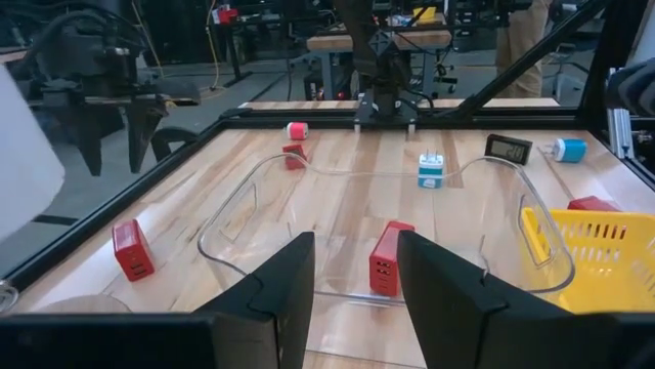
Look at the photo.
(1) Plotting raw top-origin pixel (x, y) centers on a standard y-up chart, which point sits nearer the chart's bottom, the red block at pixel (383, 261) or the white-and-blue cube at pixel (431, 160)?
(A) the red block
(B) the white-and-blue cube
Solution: B
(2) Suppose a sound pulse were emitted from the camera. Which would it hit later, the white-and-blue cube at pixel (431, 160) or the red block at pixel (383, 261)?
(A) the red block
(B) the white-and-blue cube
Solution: B
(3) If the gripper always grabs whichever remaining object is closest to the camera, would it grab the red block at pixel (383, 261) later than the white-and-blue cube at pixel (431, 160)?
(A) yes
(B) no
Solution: B
